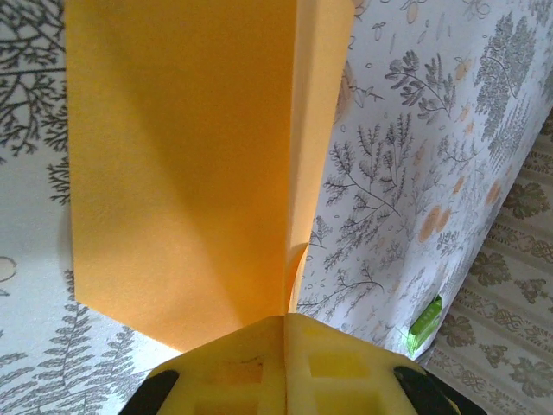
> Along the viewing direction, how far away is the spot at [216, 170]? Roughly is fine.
4 inches
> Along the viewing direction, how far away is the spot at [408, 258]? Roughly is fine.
12 inches
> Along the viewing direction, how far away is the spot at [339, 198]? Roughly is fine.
7 inches
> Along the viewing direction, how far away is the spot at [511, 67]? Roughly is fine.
12 inches
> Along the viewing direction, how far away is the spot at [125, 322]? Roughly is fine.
4 inches
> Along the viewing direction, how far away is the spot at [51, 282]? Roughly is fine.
4 inches
